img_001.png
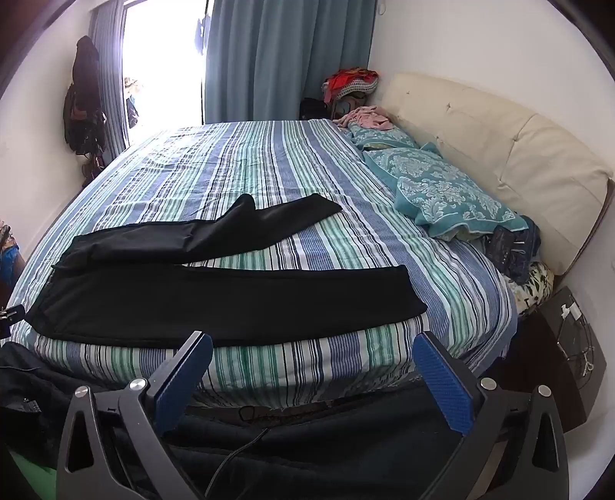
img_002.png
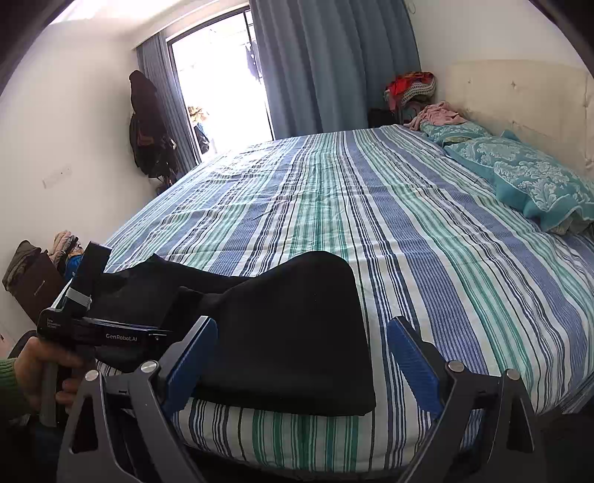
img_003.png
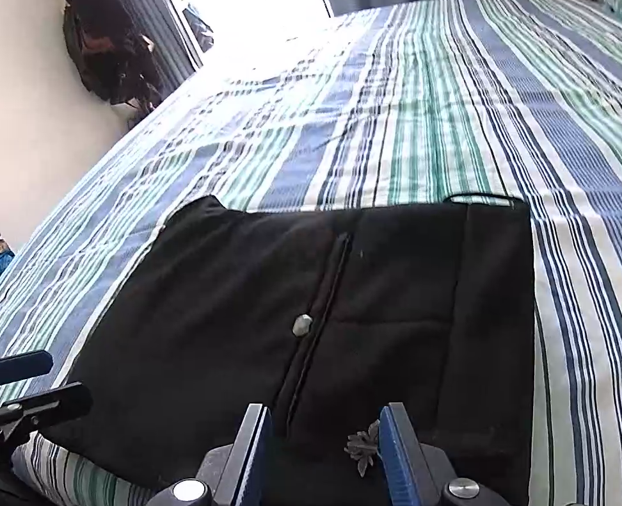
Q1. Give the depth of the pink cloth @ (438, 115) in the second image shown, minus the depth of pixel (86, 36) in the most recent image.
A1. -939 millimeters

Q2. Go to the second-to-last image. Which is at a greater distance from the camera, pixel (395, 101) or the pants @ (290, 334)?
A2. Pixel (395, 101)

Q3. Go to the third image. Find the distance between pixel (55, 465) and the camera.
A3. Around 234 millimeters

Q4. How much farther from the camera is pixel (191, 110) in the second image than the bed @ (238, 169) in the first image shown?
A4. 1574 millimeters

